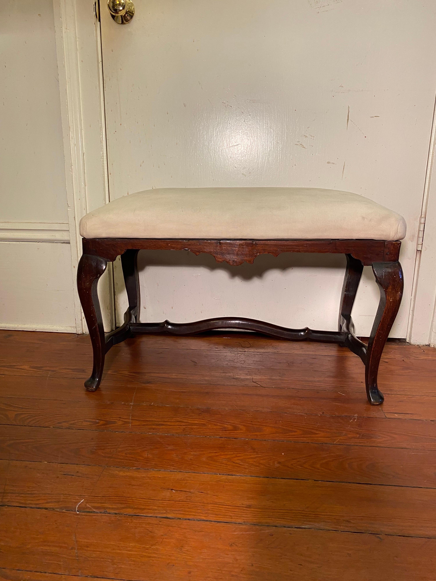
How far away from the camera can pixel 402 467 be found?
0.86m

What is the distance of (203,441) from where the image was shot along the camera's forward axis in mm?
940

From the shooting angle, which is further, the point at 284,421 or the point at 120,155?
the point at 120,155

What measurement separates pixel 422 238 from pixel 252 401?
0.86 m

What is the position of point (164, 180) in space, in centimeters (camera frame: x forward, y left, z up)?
(150, 20, 40)

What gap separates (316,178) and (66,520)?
4.07ft

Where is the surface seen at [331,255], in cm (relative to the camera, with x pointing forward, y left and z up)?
(152, -42, 13)

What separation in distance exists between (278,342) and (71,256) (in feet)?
2.79

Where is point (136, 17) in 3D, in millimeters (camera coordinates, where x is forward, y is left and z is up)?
(1402, 275, 922)

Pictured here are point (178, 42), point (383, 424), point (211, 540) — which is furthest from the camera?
point (178, 42)

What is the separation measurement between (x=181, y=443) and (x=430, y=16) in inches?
58.2

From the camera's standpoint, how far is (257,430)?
985 millimetres

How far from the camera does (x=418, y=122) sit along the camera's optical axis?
138 cm

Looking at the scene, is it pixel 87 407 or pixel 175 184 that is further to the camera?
pixel 175 184

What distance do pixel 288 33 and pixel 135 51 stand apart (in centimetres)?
52

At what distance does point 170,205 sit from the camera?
1024 mm

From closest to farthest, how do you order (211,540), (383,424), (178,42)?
(211,540) → (383,424) → (178,42)

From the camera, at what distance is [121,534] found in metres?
0.68

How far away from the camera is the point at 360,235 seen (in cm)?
100

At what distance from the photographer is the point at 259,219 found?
0.98m

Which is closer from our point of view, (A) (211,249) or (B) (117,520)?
(B) (117,520)

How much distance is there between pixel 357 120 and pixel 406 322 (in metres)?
0.75

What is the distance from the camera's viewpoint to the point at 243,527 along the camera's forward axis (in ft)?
2.30
